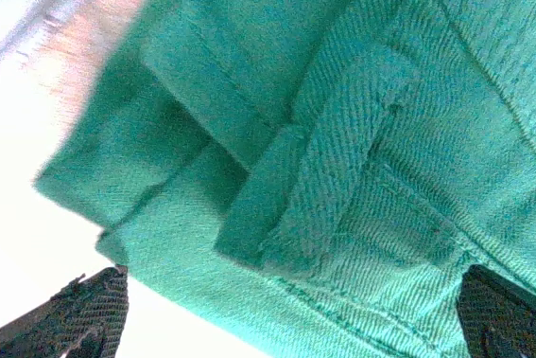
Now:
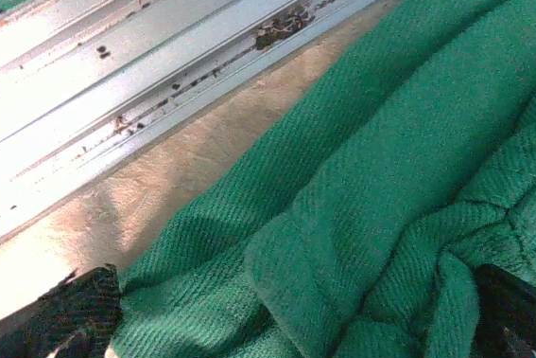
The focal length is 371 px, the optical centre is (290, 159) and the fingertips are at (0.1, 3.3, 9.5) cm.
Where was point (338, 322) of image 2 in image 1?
[266, 125]
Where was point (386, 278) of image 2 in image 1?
[306, 80]
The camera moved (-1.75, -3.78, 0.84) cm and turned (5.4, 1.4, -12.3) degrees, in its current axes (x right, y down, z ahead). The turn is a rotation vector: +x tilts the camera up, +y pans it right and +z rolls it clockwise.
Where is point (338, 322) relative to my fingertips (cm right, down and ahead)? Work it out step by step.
Match in image 1: (266, 125)
Lens distortion: small
Without the rotation = (266, 125) rotated by (-5.4, -1.4, 12.3) degrees = (261, 154)
Shift in y = 154 - 322 = -168 px
Pixels from centre = 154 - 159 = -5 px
Depth = (focal length * move down - pixels from centre * move ahead) / shift = (371 * (-3.78) - (-5) * 0.84) / (-168) = (-1402.38 - (-4.2)) / (-168) = -1398.18 / (-168) = 8.3 cm
Right of the camera = (x - centre x) * depth / focal length = (338 - 290) * 8.3 / 371 = 1.1 cm
Down from the camera = (y - centre y) * depth / focal length = (322 - 159) * 8.3 / 371 = 3.6 cm
Offset = (right, down, depth) - fingertips = (1.1, 3.6, 8.3) - (0.1, 3.3, 9.5) = (1.0, 0.3, -1.2) cm
Between the fingers? yes
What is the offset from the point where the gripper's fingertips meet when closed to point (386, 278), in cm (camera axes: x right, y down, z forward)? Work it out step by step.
Match in image 1: (306, 80)
Lens distortion: small
Without the rotation = (306, 80) rotated by (-5.4, -1.4, 12.3) degrees = (309, 120)
Shift in y = 120 - 278 = -158 px
Pixels from centre = 120 - 159 = -39 px
Depth = (focal length * move down - pixels from centre * move ahead) / shift = (371 * (-3.78) - (-39) * 0.84) / (-158) = (-1402.38 - (-32.76)) / (-158) = -1369.62 / (-158) = 8.7 cm
Right of the camera = (x - centre x) * depth / focal length = (386 - 290) * 8.7 / 371 = 2.3 cm
Down from the camera = (y - centre y) * depth / focal length = (278 - 159) * 8.7 / 371 = 2.8 cm
Offset = (right, down, depth) - fingertips = (2.3, 2.8, 8.7) - (0.1, 3.3, 9.5) = (2.2, -0.5, -0.8) cm
Between the fingers? maybe
